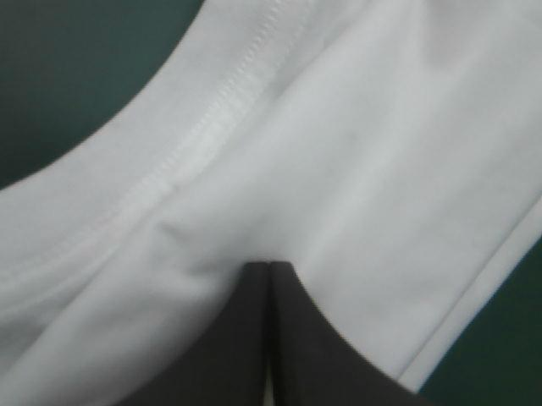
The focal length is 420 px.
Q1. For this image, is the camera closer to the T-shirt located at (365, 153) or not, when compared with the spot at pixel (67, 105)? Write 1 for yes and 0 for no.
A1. 0

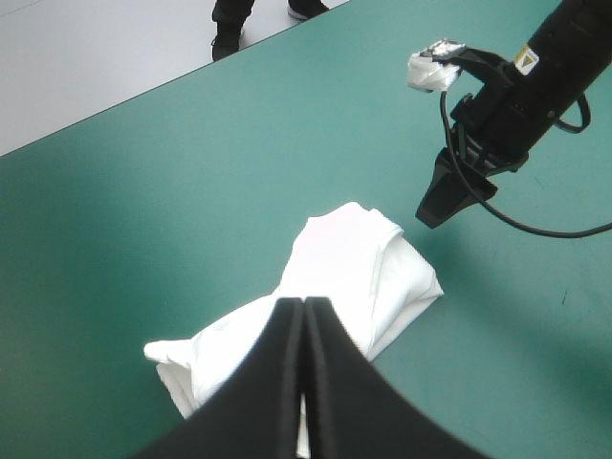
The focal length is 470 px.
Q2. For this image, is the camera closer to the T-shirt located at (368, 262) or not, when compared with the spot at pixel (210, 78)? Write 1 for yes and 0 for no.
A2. 1

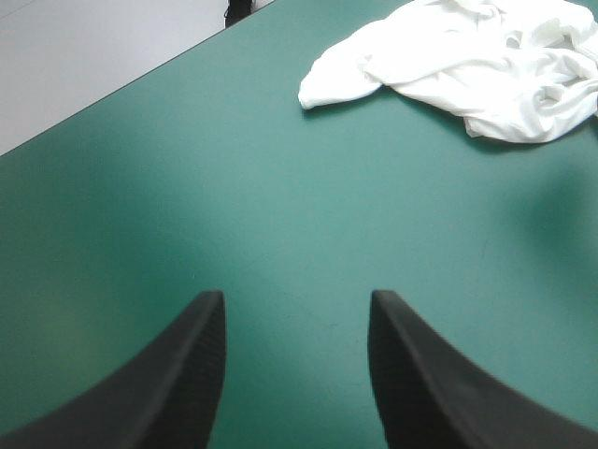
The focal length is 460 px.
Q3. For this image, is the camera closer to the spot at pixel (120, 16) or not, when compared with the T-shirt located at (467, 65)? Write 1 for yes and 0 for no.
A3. 0

